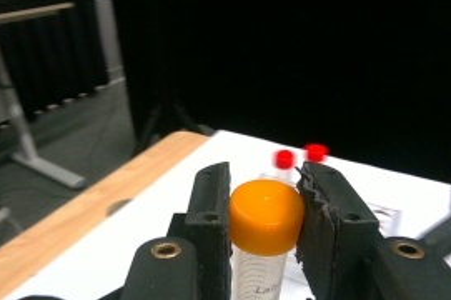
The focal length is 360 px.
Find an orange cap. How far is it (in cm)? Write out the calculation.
Location: (267, 209)
Edges: (267, 180), (267, 255)
Span in the image = 255 - 180 = 75 px
Actual span ~ 2.0 cm
Distance = focal length * actual span / span in the image = 360 * 2.0 / 75 = 9.6 cm
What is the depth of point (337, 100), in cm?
106.5
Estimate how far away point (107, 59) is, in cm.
259.6
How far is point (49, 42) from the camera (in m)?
2.129
